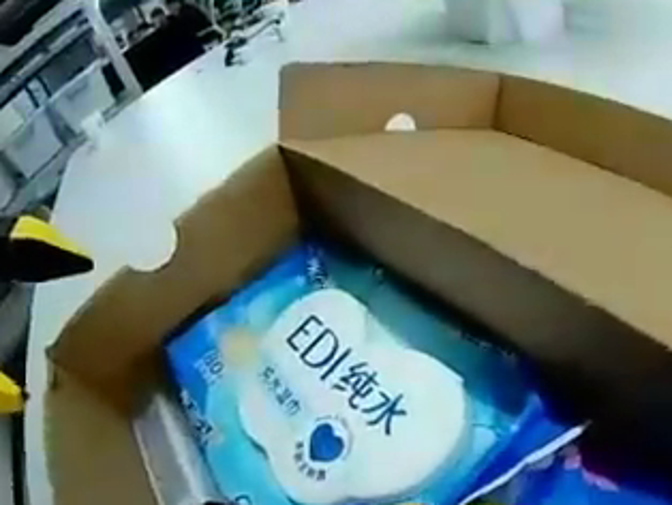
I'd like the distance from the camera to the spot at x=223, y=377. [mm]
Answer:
196
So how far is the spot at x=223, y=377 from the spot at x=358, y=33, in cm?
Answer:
67.3
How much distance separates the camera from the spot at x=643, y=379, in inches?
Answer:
3.1
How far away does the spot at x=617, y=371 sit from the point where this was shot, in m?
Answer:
0.086
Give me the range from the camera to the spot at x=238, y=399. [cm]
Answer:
18.4
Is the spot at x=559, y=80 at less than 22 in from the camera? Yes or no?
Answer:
Yes.
